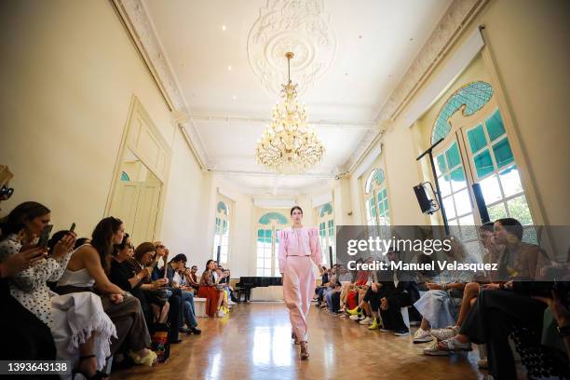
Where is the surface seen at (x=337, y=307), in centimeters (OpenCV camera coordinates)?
(127, 283, 630)

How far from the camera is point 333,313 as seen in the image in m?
6.17

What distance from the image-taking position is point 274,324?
429 centimetres

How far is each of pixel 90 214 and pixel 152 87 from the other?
9.04 ft

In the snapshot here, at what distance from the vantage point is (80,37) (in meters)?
2.89

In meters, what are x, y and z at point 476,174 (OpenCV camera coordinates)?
(2.86, -0.23, 3.92)

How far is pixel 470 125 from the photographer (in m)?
4.01

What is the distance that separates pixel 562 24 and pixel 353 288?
5.05 m

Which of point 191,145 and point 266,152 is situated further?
point 191,145

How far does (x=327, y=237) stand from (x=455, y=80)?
7414 millimetres

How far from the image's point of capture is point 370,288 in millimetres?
4332

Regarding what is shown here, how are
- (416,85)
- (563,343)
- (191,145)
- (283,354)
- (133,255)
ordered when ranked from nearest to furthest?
1. (563,343)
2. (283,354)
3. (133,255)
4. (416,85)
5. (191,145)

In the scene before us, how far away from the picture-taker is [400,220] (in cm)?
570

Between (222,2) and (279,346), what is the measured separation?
4.70 metres

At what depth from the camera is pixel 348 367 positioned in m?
2.06

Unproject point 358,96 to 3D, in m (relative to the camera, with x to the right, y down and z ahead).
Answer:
(1.67, -2.13, 5.97)

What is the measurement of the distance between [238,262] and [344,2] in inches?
373

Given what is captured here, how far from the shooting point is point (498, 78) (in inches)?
128

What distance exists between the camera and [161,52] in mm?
4777

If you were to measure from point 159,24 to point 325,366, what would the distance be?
521 centimetres

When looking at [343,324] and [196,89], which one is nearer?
[343,324]

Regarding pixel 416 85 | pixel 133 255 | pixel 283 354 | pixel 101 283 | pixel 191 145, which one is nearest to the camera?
pixel 101 283

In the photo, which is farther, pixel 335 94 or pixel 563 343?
pixel 335 94
